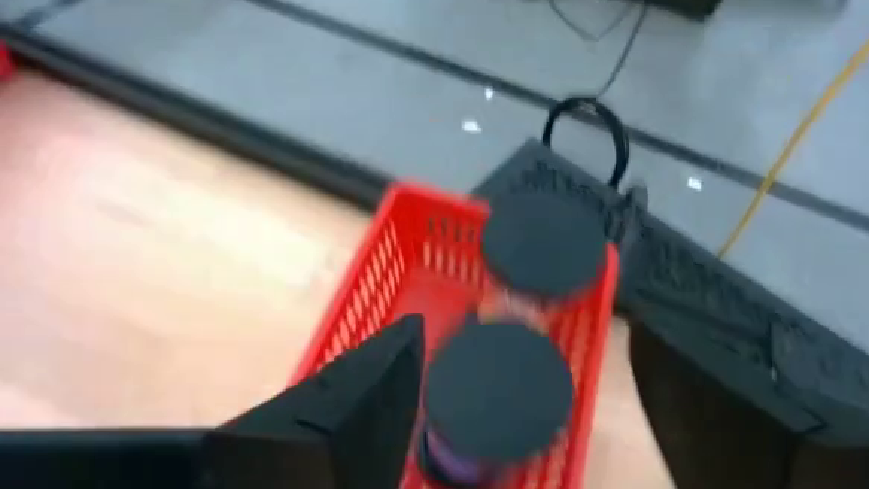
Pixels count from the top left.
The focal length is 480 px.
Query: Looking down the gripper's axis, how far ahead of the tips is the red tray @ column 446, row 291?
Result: Around 0.144 m forward.
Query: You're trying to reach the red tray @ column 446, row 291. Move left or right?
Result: Should be left.
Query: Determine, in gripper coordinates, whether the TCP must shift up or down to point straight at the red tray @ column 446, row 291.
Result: The gripper should go down.
